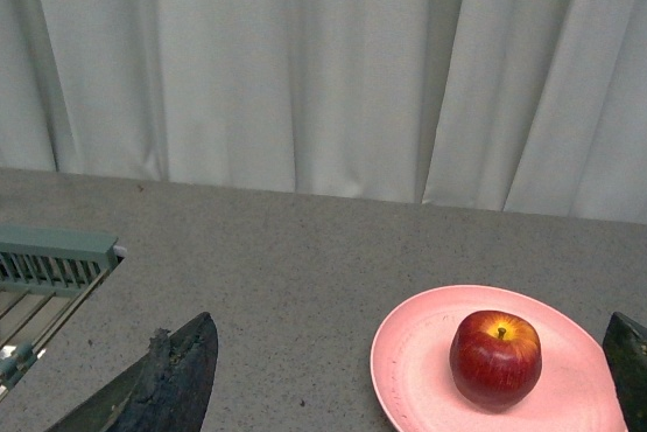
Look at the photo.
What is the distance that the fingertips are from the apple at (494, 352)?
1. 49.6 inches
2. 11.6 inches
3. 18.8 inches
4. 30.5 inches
2
